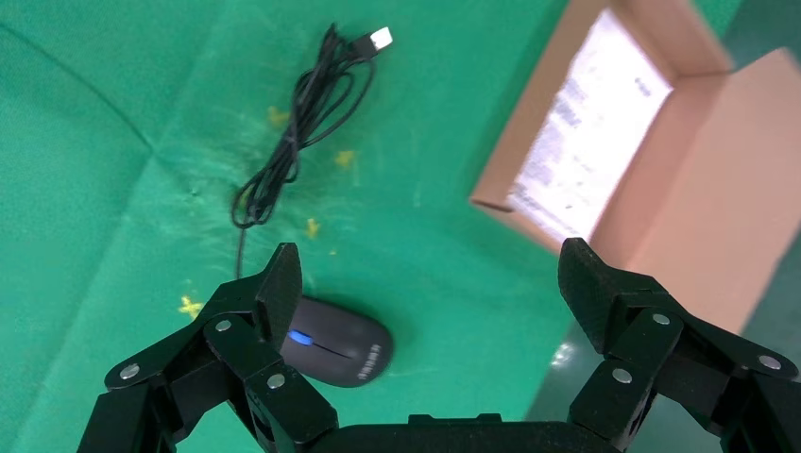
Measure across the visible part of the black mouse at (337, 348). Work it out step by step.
Physical size ≈ 6.1 cm
Endpoints: (326, 382), (352, 310)
Size in pixels = √((352 − 326)² + (382 − 310)²) = 77 px
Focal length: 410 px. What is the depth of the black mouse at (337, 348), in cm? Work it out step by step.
Distance from the camera = focal length × physical size ÷ size in pixels = 410 × 6.1 ÷ 77 = 32.5 cm
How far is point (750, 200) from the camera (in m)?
0.47
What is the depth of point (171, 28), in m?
0.23
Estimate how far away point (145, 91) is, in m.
0.23
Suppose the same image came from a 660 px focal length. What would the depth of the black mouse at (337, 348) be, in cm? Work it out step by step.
Distance from the camera = focal length × physical size ÷ size in pixels = 660 × 6.1 ÷ 77 = 52.3 cm
